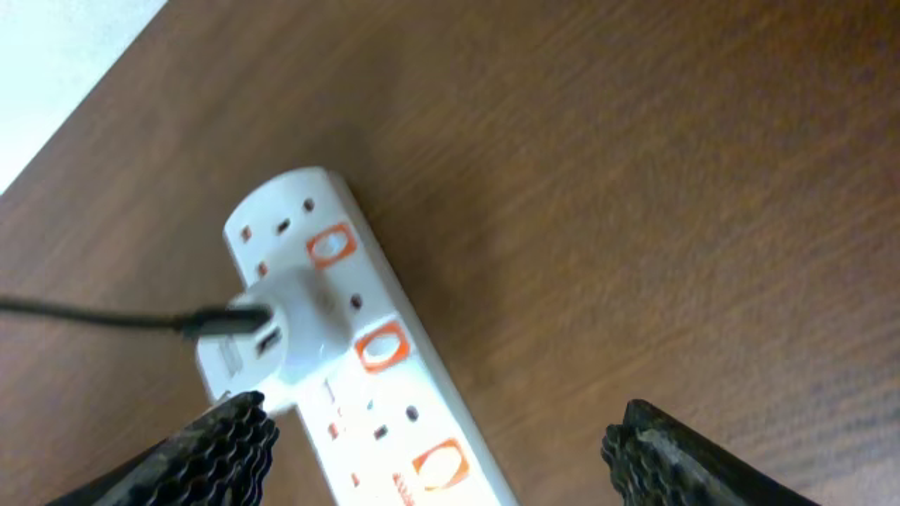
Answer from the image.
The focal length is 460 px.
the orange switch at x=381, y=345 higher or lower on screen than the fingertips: Higher.
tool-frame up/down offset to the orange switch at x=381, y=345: Down: 4.9 cm.
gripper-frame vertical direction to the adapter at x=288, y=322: Down.
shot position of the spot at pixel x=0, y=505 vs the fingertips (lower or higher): Lower.
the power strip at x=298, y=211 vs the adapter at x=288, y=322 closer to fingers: The adapter.
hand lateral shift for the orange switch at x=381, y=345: Left: 2.9 cm.
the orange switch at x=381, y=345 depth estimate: 20.0 cm.
